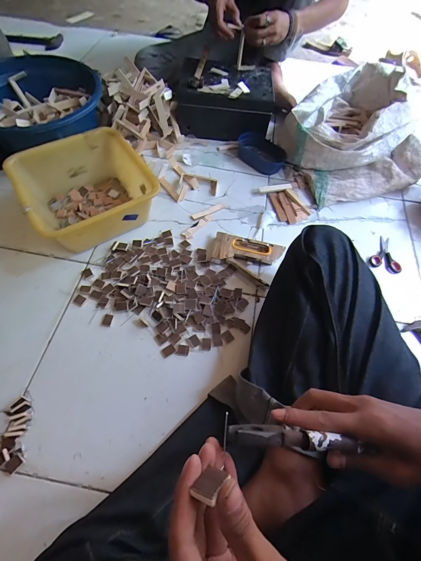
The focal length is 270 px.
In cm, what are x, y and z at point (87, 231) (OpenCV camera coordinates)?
(-26.3, -10.5, 57.8)

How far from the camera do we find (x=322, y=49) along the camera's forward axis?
1489mm

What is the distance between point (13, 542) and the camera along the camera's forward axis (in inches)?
15.47

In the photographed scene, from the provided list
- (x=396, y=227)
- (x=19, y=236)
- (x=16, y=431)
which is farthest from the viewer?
(x=396, y=227)

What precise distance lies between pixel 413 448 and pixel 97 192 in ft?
2.603

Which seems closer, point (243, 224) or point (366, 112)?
point (243, 224)

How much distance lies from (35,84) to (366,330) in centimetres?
105.6

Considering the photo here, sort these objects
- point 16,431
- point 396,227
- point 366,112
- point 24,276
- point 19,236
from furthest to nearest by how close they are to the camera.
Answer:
point 366,112
point 396,227
point 19,236
point 24,276
point 16,431

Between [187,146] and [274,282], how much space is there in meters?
0.566

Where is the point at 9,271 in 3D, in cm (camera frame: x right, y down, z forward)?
(-43.7, -1.9, 58.6)

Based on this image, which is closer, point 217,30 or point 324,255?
point 324,255

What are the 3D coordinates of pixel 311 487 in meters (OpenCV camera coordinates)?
(0.136, 0.278, 0.362)

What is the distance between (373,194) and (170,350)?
694mm

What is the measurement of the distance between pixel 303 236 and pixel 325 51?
5.185ft

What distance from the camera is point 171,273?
24.46 inches

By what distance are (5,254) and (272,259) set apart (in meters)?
0.622

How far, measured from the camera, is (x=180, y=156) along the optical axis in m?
0.794

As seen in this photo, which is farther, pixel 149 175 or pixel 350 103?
pixel 350 103

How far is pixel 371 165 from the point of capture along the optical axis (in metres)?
0.775

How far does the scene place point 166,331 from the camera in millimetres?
553

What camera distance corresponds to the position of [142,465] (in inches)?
16.77

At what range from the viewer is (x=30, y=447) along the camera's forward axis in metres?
0.440

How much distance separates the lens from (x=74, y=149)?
66.3 cm
